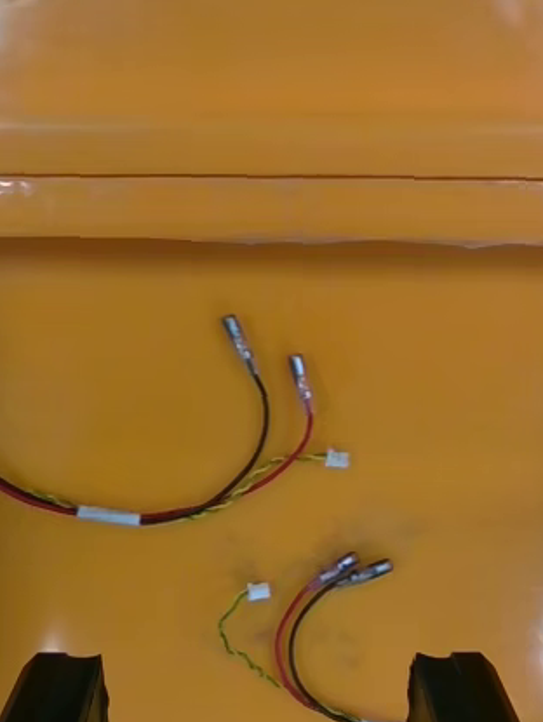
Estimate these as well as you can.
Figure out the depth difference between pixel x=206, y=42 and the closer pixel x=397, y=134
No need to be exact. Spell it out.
two inches
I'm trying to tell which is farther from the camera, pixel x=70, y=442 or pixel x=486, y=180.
pixel x=70, y=442
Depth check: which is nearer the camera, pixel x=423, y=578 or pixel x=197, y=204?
pixel x=197, y=204
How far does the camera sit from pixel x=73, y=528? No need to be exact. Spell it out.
ten inches
